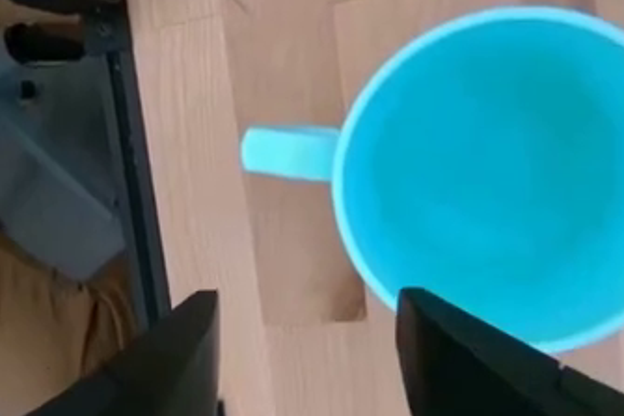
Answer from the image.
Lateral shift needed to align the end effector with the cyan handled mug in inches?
3.2 in right

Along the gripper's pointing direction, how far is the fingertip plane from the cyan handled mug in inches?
about 4.1 in

